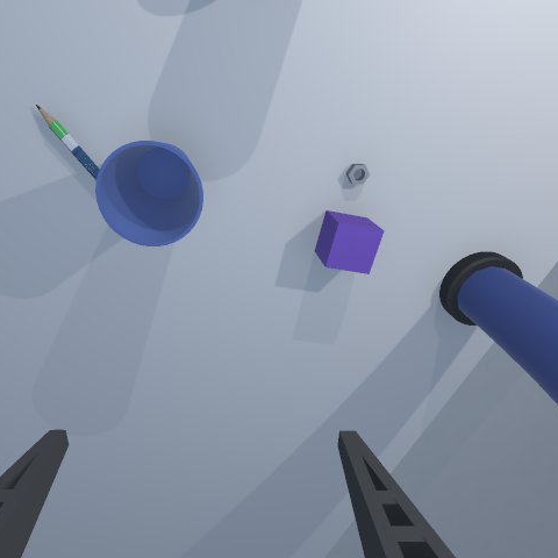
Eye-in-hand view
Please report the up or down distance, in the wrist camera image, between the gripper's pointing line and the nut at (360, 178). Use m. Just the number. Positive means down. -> -0.015
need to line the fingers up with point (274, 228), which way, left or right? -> right
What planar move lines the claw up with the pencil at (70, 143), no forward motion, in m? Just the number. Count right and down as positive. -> -0.151, -0.051
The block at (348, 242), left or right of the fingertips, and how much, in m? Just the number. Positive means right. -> +0.119
